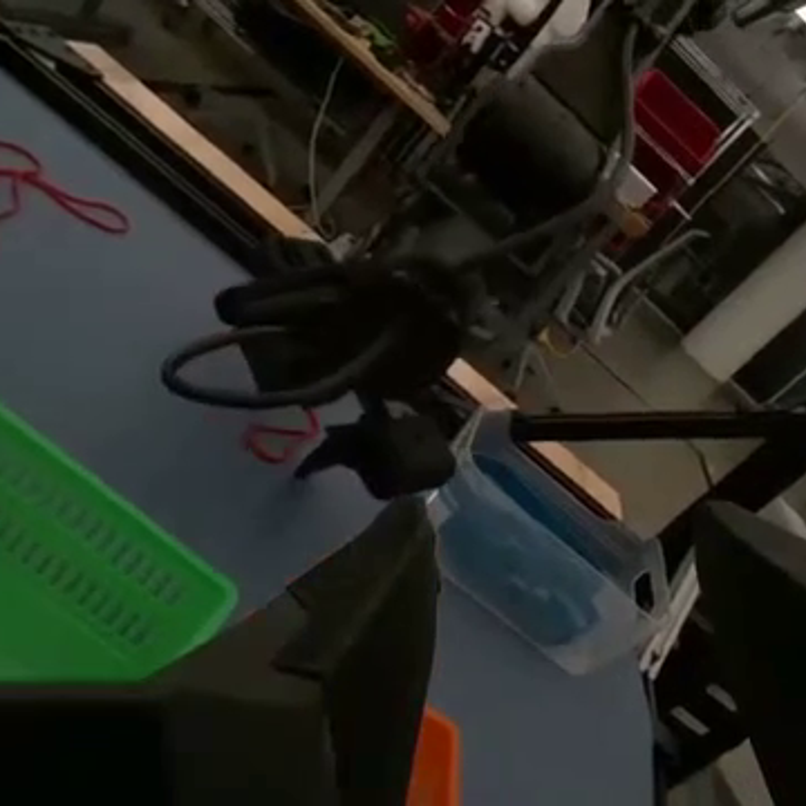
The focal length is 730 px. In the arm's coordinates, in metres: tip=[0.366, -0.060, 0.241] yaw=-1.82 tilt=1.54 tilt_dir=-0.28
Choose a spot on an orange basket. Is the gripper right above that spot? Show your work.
Orange basket: pixel (437, 748)
Where the gripper would land: below the picture
Offset right in the picture ≈ 0.109 m
Offset up in the picture ≈ 0.143 m
Picture right, in the arm's axes = (cos(yaw), sin(yaw)) = (cos(-1.82), sin(-1.82)) = (-0.247, -0.969)
Picture up, in the arm's axes = (-sin(yaw), cos(yaw)) = (0.969, -0.247)
Move = offset right * picture right + offset up * picture up = 0.109 * (-0.247, -0.969) + 0.143 * (0.969, -0.247) = (0.112, -0.141) m
New position = tip + move = (0.366, -0.060) + (0.112, -0.141) = (0.478, -0.201) m
Distance to move = sqrt(0.112^2 + (-0.141)^2) = 0.180 m
Lined up (within 0.02 m)? 0.180 >= 0.02, so no
